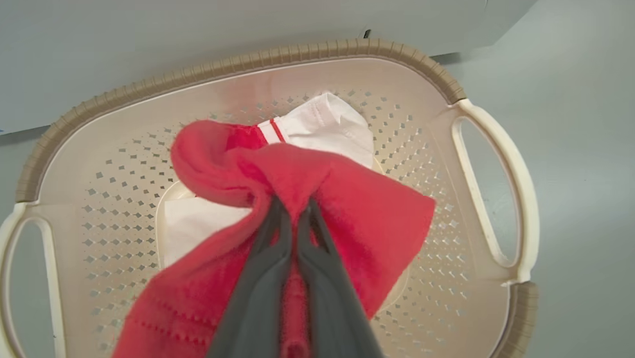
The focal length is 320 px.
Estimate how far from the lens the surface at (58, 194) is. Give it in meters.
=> 0.186 m.
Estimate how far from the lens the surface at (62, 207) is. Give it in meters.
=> 0.188 m.
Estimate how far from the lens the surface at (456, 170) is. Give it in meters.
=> 0.210 m.
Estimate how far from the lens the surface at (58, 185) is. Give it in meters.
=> 0.184 m.
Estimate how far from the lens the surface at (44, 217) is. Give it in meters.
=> 0.175 m.
